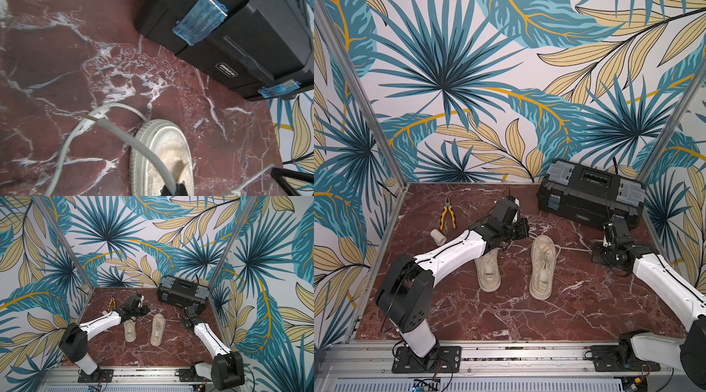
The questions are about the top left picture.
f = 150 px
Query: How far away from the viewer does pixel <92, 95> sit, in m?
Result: 0.231 meters.
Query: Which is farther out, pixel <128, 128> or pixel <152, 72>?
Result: Pixel <152, 72>.
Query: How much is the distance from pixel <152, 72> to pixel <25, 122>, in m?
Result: 0.186 meters.
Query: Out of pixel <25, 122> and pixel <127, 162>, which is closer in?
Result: Pixel <25, 122>.
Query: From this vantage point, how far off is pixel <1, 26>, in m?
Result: 0.202 meters.
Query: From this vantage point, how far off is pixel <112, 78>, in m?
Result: 0.252 meters.
